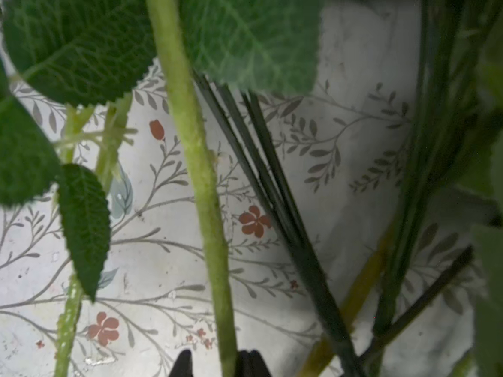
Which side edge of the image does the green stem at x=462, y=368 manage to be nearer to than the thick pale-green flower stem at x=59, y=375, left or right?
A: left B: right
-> B
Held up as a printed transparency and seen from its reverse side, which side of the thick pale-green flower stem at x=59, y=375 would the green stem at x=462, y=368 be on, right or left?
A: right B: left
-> B
